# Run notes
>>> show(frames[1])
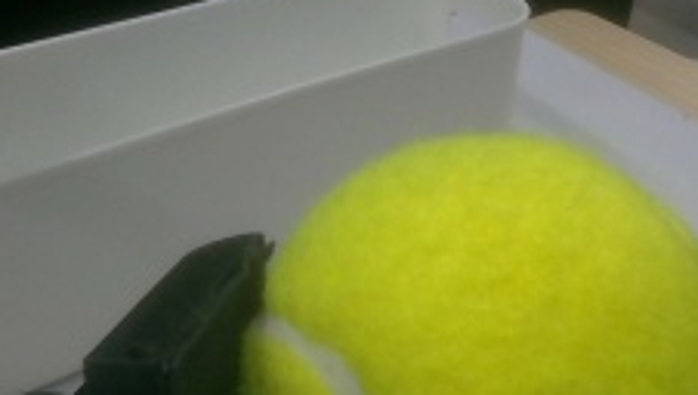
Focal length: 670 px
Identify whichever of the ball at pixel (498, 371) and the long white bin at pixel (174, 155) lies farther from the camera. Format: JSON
{"answer": "long white bin"}
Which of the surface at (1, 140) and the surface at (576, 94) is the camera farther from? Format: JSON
{"answer": "surface at (576, 94)"}
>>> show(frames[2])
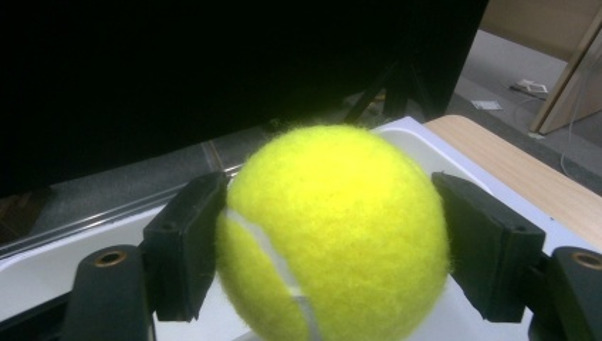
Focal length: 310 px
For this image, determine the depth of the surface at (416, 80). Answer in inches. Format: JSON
{"answer_in": 52.1}
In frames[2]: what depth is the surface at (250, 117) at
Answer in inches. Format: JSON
{"answer_in": 48.3}
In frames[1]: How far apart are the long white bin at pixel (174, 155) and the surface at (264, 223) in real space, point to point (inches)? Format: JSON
{"answer_in": 1.9}
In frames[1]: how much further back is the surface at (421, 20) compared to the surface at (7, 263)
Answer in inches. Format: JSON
{"answer_in": 5.2}
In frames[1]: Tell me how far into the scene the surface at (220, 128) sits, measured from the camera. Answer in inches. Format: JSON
{"answer_in": 9.4}
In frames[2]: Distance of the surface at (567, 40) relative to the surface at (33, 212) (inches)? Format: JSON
{"answer_in": 86.4}
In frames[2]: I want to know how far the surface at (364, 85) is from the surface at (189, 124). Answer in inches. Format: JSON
{"answer_in": 30.2}
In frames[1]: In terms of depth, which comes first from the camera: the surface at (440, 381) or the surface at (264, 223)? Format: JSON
{"answer": "surface at (440, 381)"}
